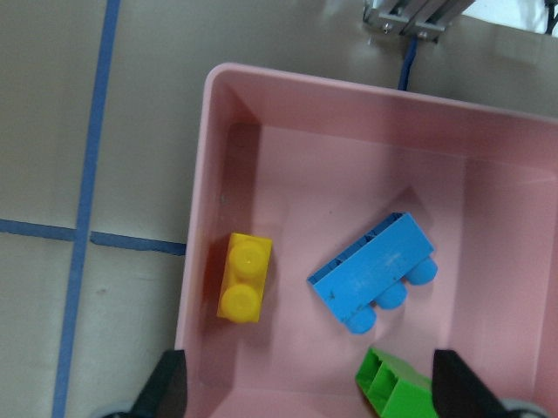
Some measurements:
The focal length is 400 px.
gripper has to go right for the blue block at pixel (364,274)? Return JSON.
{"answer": true}
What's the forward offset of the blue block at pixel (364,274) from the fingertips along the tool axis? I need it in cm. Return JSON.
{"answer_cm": 15.1}
